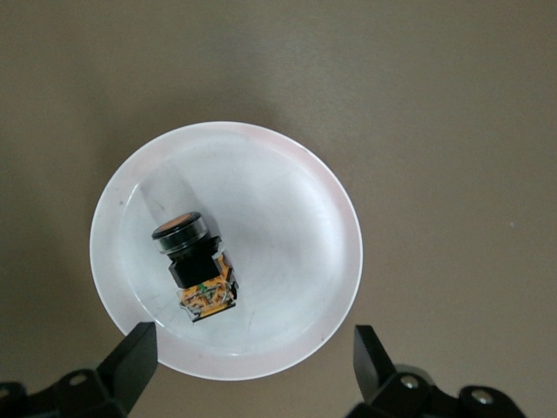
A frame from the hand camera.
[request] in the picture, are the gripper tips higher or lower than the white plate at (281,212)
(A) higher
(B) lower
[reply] B
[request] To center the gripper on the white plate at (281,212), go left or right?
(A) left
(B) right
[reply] B
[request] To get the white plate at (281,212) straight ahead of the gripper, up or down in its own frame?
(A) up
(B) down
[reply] A
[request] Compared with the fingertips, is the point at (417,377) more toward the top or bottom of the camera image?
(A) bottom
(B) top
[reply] A
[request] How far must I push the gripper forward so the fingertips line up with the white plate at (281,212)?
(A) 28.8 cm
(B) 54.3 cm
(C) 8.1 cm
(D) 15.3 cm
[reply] C
